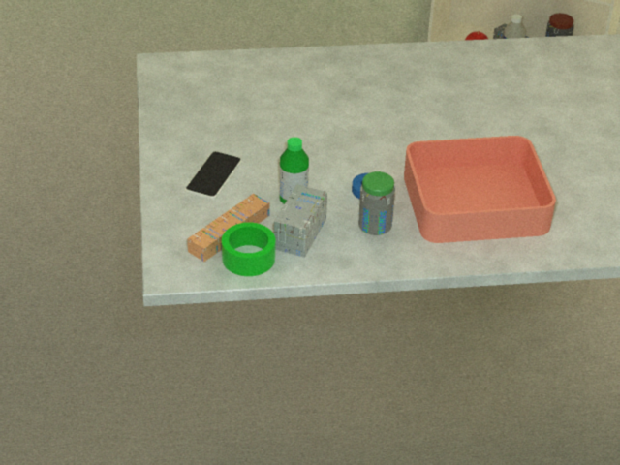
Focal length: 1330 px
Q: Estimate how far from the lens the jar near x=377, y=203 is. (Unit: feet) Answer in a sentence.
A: The camera is 8.4 feet from the jar near x=377, y=203.
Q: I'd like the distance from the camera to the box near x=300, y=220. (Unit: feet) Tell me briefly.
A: Close to 8.3 feet.
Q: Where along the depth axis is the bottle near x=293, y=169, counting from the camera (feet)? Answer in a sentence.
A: It's about 8.5 feet away.
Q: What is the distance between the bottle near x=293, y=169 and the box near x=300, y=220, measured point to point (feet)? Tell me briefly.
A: Just about 0.4 feet.
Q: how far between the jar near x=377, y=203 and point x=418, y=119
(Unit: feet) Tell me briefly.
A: Estimated: 1.4 feet.
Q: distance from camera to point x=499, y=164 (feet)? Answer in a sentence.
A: It's roughly 9.1 feet from the lens.
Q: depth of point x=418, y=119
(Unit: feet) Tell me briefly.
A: Around 9.5 feet.
